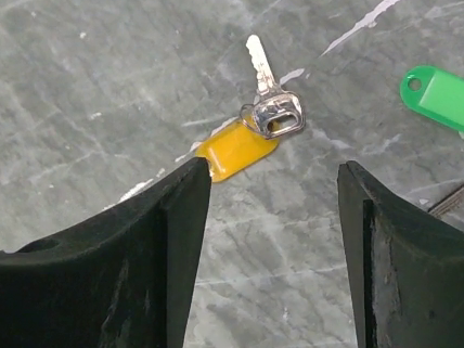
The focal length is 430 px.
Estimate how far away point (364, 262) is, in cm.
9.5
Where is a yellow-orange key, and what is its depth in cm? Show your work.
Pixel: (234, 147)
Opposite edges: (225, 128), (248, 164)
Size in pixels = sqrt((248 - 225)^2 + (164 - 128)^2) = 43 px
Physical size ≈ 2.2 cm
Distance = focal length * physical size / size in pixels = 430 * 2.2 / 43 = 22.0 cm
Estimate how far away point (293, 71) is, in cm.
21.2
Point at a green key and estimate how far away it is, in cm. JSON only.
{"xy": [432, 91], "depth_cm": 19.3}
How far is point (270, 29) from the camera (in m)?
0.216
